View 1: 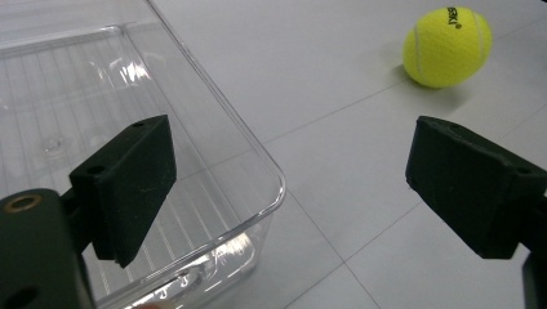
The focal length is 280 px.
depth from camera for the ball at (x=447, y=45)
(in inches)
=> 8.6
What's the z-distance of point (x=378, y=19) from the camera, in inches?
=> 13.1
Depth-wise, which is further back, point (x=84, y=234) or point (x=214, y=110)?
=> point (x=214, y=110)
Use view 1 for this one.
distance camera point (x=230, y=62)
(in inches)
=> 9.7
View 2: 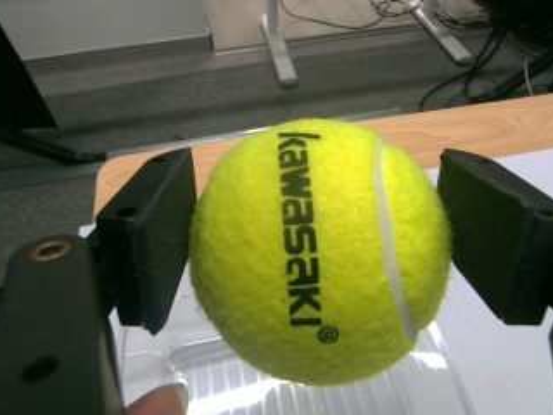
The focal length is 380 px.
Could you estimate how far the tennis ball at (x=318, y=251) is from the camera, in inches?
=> 2.5
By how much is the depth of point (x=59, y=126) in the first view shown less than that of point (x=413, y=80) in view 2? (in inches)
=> 54.3
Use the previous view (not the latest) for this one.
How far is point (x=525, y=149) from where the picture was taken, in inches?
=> 8.9
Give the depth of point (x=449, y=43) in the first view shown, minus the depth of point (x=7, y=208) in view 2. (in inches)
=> -37.3
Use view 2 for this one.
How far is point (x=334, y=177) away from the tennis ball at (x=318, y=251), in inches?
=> 0.6
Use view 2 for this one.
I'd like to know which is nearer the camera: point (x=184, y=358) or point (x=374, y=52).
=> point (x=184, y=358)
